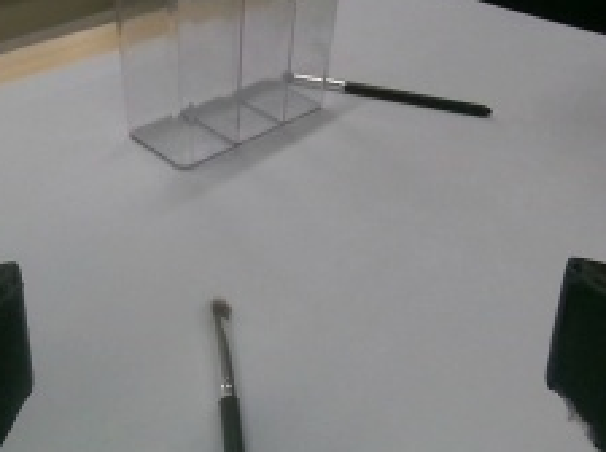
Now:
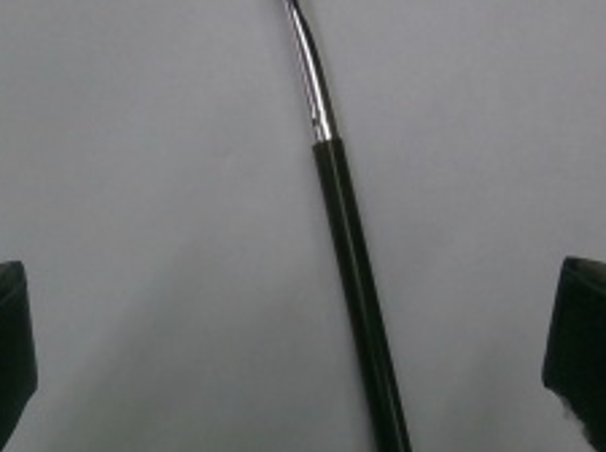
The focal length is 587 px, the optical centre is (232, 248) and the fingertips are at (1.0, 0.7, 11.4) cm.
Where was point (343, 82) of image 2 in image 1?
[246, 371]
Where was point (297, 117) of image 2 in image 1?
[212, 385]
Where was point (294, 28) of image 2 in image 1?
[217, 337]
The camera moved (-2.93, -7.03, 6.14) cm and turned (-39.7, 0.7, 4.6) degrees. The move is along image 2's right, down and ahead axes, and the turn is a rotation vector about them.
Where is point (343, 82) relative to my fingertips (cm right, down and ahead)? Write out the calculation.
In image 1: (246, 371)
Lens distortion: small
With the camera's turn undone = (246, 371) rotated by (39.7, -0.7, -4.6) degrees = (232, -63)
Disparity in y = -63 - 82 = -145 px
Pixels from centre = -63 - 248 = -311 px
Depth = (focal length * move down - pixels from centre * move ahead) / disparity = (587 * (-7.03) - (-311) * 6.14) / (-145) = (-4126.61 - (-1909.54)) / (-145) = -2217.07 / (-145) = 15.3 cm
Right of the camera = (x - centre x) * depth / focal length = (343 - 232) * 15.3 / 587 = 2.9 cm
Down from the camera = (y - centre y) * depth / focal length = (82 - 248) * 15.3 / 587 = -4.3 cm
From the fingertips = (right, down, depth) - fingertips = (2.9, -4.3, 15.3) - (1.0, 0.7, 11.4) = (1.9, -5.0, 3.9) cm
If I closed now, would that point be between the fingertips? no
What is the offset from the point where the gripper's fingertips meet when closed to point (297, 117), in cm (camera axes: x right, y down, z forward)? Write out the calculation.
In image 1: (212, 385)
Lens distortion: small
With the camera's turn undone = (212, 385) rotated by (39.7, -0.7, -4.6) degrees = (196, -43)
Disparity in y = -43 - 117 = -160 px
Pixels from centre = -43 - 248 = -291 px
Depth = (focal length * move down - pixels from centre * move ahead) / disparity = (587 * (-7.03) - (-291) * 6.14) / (-160) = (-4126.61 - (-1786.74)) / (-160) = -2339.87 / (-160) = 14.6 cm
Right of the camera = (x - centre x) * depth / focal length = (297 - 232) * 14.6 / 587 = 1.6 cm
Down from the camera = (y - centre y) * depth / focal length = (117 - 248) * 14.6 / 587 = -3.3 cm
From the fingertips = (right, down, depth) - fingertips = (1.6, -3.3, 14.6) - (1.0, 0.7, 11.4) = (0.6, -4.0, 3.2) cm
If I closed now, would that point be between the fingertips? no
